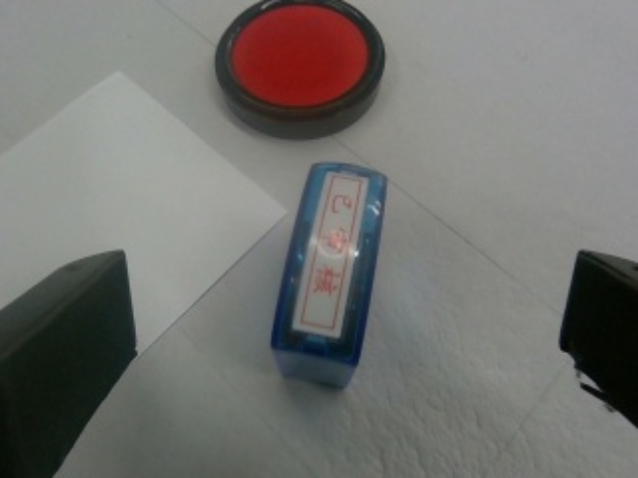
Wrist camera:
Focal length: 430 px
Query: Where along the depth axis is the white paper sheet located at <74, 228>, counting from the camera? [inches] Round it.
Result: 6 in
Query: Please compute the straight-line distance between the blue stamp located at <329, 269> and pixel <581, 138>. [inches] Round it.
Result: 5 in
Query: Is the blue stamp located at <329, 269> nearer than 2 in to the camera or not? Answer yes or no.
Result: no
